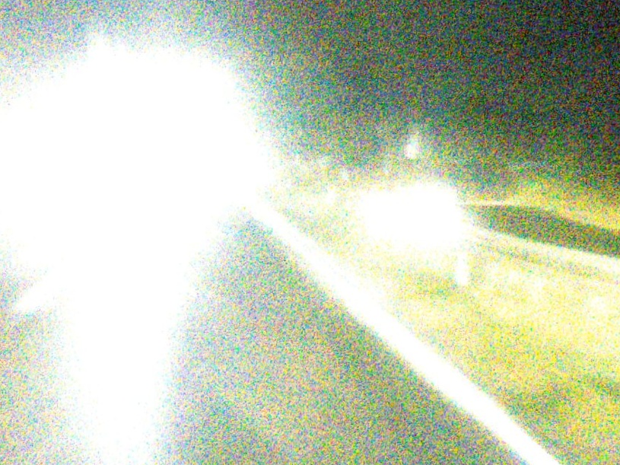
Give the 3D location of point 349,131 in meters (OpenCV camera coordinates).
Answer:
(0.84, -2.03, 26.00)

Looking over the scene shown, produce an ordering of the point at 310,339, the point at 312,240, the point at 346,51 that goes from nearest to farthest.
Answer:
the point at 310,339 < the point at 312,240 < the point at 346,51

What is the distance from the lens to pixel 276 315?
37.3 ft

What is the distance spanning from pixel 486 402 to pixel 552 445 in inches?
43.2

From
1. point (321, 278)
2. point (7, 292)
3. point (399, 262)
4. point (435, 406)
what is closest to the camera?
point (435, 406)

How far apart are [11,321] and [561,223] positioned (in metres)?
7.03

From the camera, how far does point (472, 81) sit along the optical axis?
26.5 metres

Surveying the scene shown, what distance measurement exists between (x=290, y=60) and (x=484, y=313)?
190ft

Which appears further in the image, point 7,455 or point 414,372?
point 414,372

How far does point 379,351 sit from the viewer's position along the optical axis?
30.7 ft

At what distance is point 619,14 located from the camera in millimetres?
21721

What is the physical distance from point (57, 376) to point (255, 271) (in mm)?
7507

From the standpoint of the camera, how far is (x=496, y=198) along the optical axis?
17.5m

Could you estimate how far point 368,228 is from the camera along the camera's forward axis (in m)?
20.2

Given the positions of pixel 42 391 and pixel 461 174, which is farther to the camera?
pixel 461 174

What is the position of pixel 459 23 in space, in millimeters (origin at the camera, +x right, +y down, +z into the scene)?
(4011, -5324, 32977)

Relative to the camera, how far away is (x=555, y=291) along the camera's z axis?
12136 mm

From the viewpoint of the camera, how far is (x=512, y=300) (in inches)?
466

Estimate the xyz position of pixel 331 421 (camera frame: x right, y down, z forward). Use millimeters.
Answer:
(117, 1014, 7069)

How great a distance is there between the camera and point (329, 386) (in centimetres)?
808

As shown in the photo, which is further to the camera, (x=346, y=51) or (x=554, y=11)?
(x=346, y=51)

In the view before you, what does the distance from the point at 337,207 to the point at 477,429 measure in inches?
716

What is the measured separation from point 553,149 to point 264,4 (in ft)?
166
